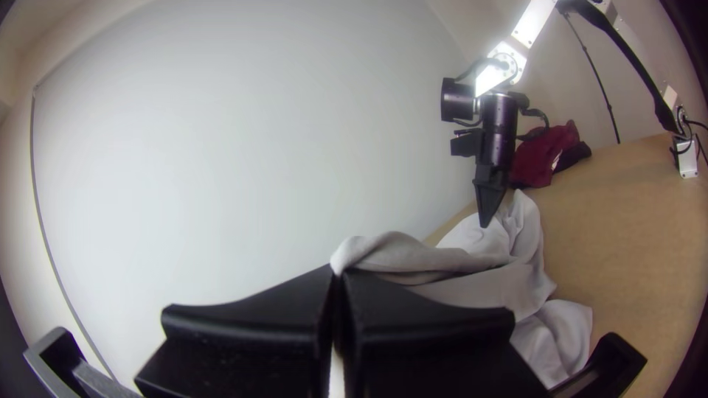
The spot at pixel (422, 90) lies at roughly 82.4 centimeters from the camera.
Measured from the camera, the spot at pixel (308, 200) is 66.5 centimeters away.
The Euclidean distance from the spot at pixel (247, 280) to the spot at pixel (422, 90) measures 84.2 centimeters.
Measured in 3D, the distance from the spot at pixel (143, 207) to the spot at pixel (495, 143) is 78.1 centimeters.
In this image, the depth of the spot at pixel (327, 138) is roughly 69.5 centimeters.
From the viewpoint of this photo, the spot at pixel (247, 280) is 60.0 centimeters away.
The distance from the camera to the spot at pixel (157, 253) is 53.8 centimeters.
